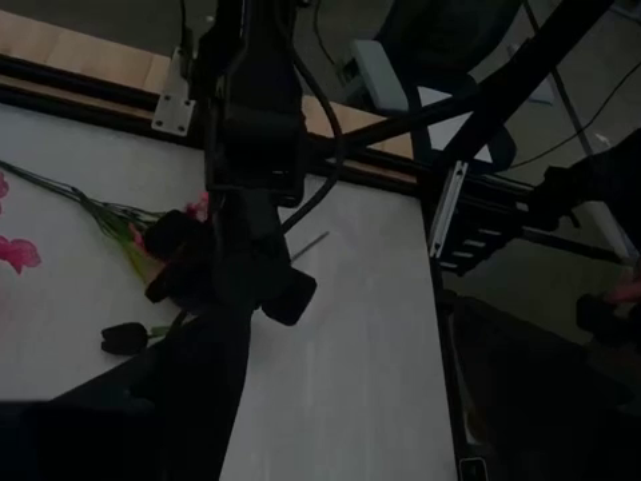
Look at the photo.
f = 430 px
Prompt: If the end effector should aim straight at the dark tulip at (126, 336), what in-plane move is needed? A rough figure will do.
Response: 212 mm left, 188 mm down

